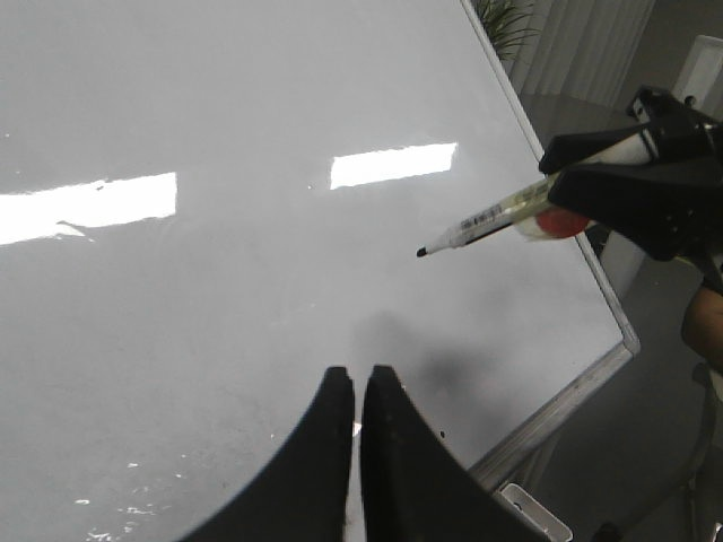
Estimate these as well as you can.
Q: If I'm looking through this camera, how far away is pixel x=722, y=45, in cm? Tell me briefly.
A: It's 49.4 centimetres away.
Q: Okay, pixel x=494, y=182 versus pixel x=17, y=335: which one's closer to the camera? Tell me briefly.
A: pixel x=17, y=335
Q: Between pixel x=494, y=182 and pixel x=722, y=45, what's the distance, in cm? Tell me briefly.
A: ~22.8 centimetres
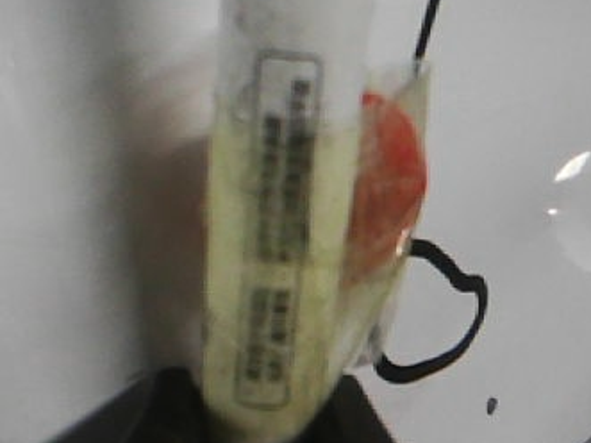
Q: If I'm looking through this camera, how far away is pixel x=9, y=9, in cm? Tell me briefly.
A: It's 8.2 centimetres away.
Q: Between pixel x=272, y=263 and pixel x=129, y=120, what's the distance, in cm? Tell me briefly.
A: ~2.4 centimetres
